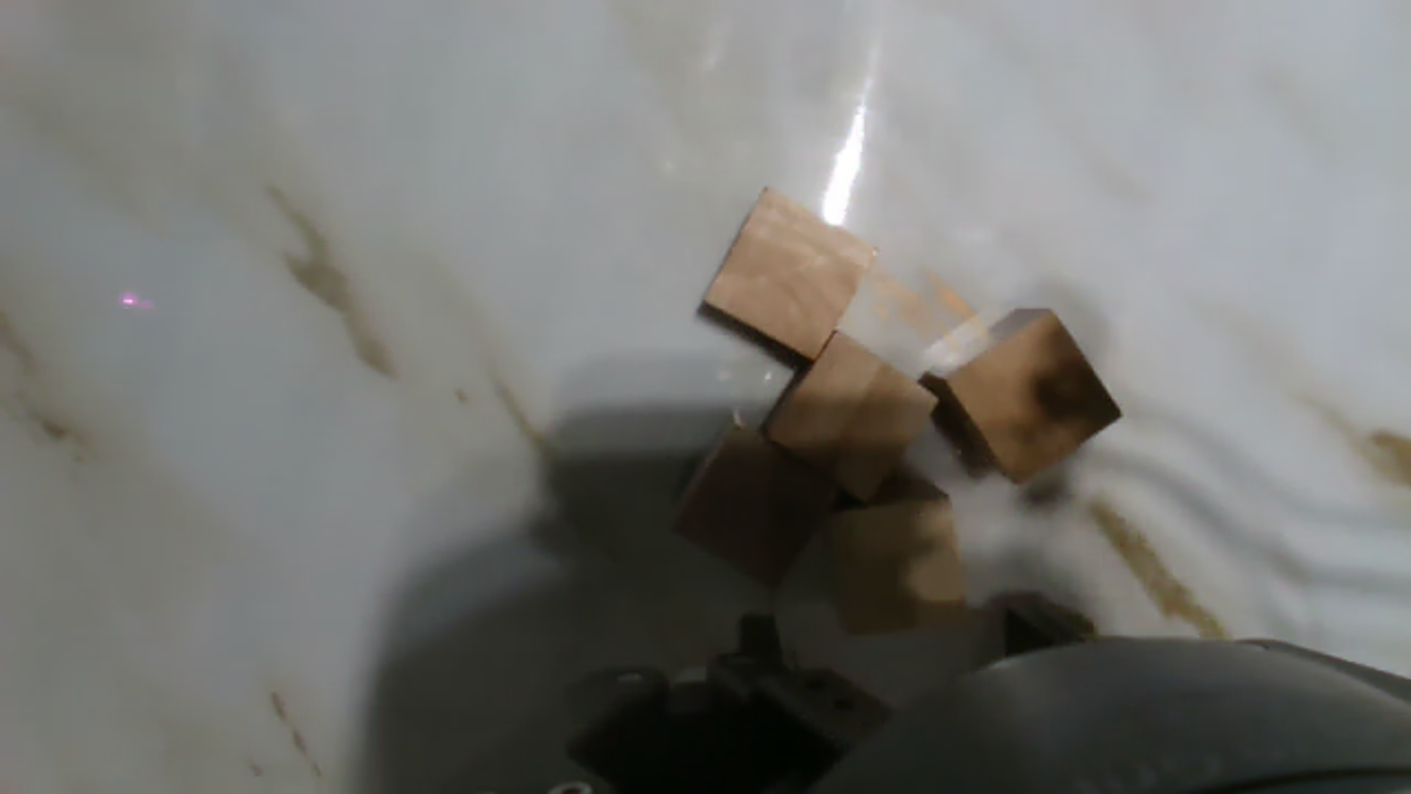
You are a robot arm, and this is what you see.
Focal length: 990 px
depth reading for the small tan block located at (796, 263)	227 mm
the small tan block located at (796, 263) grasp width	29 mm
